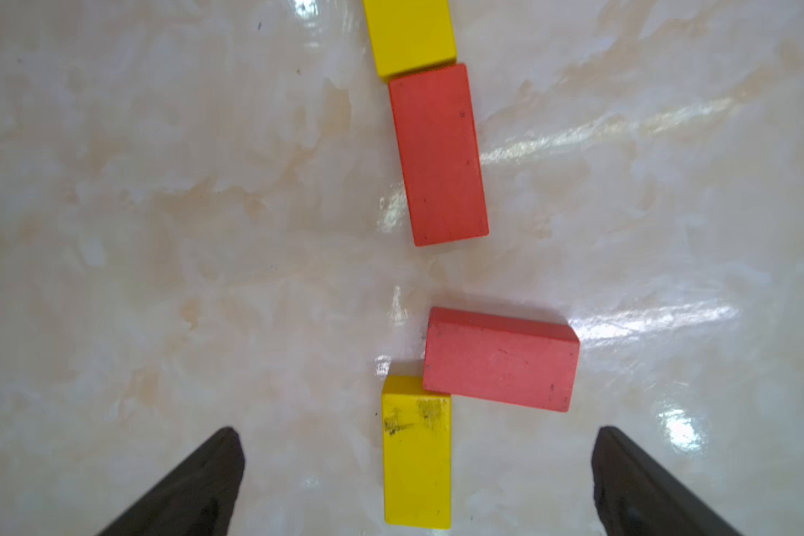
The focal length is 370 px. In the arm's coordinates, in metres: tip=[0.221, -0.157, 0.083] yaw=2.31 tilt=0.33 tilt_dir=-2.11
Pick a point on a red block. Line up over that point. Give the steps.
Red block: pixel (506, 359)
Going straight down, the gripper lands at: (435, 343)
Gap right in the picture ~ 0.029 m
Gap up in the picture ~ -0.006 m
Picture right, in the arm's axes = (cos(yaw), sin(yaw)) = (cos(2.31), sin(2.31)) = (-0.674, 0.739)
Picture up, in the arm's axes = (-sin(yaw), cos(yaw)) = (-0.739, -0.674)
Move = gap right * picture right + gap up * picture up = 0.029 * (-0.674, 0.739) + (-0.006) * (-0.739, -0.674) = (-0.015, 0.025) m
Goal = tip + move = (0.221, -0.157) + (-0.015, 0.025) = (0.206, -0.132) m
Length of the move = sqrt((-0.015)**2 + 0.025**2) = 0.029 m
Lined up before moving (within 0.02 m)? 0.029 >= 0.02, so no
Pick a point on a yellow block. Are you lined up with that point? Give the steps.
Yellow block: pixel (418, 412)
Going straight down, the gripper lands at: (435, 343)
Gap right in the picture ~ -0.007 m
Gap up in the picture ~ -0.030 m
Picture right, in the arm's axes = (cos(yaw), sin(yaw)) = (cos(2.31), sin(2.31)) = (-0.674, 0.739)
Picture up, in the arm's axes = (-sin(yaw), cos(yaw)) = (-0.739, -0.674)
Move = gap right * picture right + gap up * picture up = -0.007 * (-0.674, 0.739) + (-0.030) * (-0.739, -0.674) = (0.027, 0.015) m
Goal = tip + move = (0.221, -0.157) + (0.027, 0.015) = (0.248, -0.142) m
Length of the move = sqrt(0.027**2 + 0.015**2) = 0.031 m
Lined up (within 0.02 m)? 0.031 >= 0.02, so no
